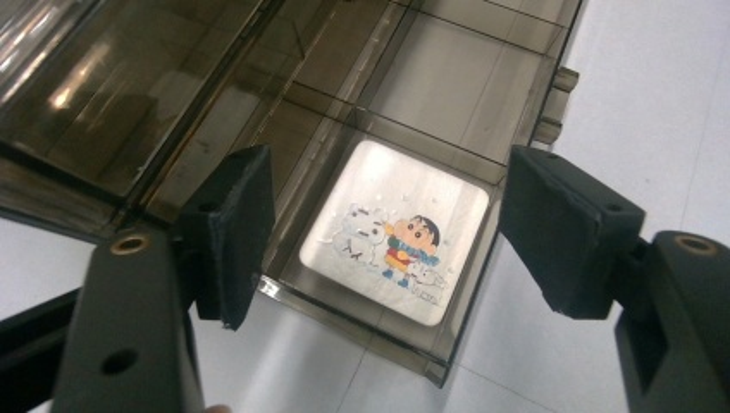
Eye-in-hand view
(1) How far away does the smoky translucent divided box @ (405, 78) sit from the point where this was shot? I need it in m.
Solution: about 0.174 m
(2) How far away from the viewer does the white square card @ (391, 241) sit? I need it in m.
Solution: about 0.148 m
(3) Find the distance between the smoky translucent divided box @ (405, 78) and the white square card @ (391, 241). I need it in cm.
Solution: about 7.8 cm
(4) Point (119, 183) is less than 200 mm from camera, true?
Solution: yes
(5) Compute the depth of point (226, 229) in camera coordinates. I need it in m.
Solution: about 0.069 m
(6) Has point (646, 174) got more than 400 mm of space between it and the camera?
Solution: no
